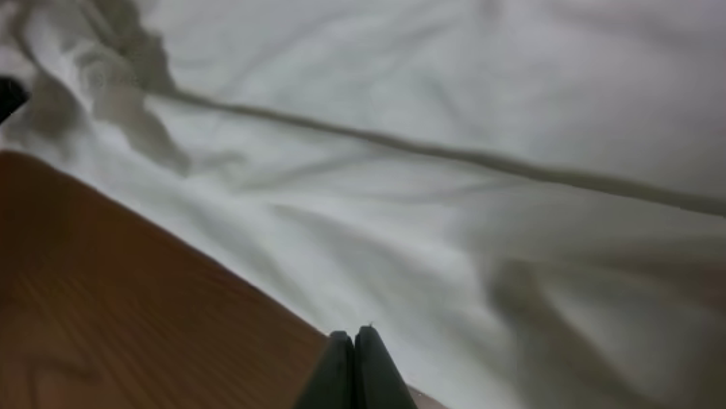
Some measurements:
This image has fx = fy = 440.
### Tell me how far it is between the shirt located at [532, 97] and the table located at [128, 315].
Approx. 0.235 metres

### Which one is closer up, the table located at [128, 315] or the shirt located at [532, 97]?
The shirt

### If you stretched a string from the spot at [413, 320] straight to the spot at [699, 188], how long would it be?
Approx. 0.086 metres

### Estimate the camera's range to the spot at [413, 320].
Approx. 0.145 metres

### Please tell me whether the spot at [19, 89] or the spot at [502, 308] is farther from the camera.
The spot at [19, 89]

